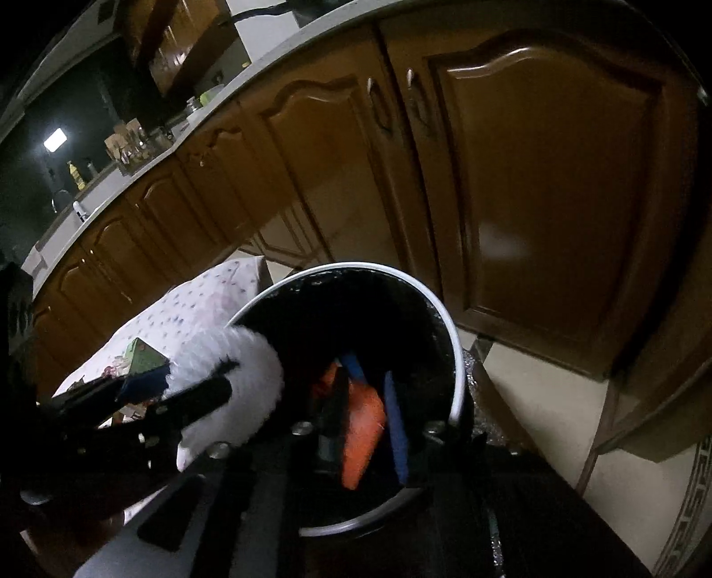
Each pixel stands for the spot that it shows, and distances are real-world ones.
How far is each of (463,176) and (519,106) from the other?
163mm

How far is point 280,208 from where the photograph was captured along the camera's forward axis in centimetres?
83.2

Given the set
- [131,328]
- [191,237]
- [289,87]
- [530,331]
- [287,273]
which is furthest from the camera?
[191,237]

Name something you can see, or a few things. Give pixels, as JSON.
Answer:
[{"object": "orange wrapper", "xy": [363, 426]}]

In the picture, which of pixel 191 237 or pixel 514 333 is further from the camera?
pixel 191 237

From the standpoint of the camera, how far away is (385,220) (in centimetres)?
59.3

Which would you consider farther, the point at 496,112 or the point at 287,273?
the point at 287,273

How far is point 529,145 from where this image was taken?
0.28 m

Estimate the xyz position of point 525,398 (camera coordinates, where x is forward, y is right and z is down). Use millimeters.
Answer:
(533, 375, 215)

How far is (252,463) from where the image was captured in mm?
74

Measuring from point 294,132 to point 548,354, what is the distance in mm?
794

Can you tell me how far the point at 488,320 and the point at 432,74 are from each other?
538 millimetres

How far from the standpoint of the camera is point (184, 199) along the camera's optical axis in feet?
3.90

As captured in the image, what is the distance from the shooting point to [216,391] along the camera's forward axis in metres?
0.13

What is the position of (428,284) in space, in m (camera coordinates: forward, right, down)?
(0.663, 0.160, -0.053)

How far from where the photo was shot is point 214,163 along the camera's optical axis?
0.87 metres

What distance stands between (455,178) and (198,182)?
1287mm

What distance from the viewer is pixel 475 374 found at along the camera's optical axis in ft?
1.39
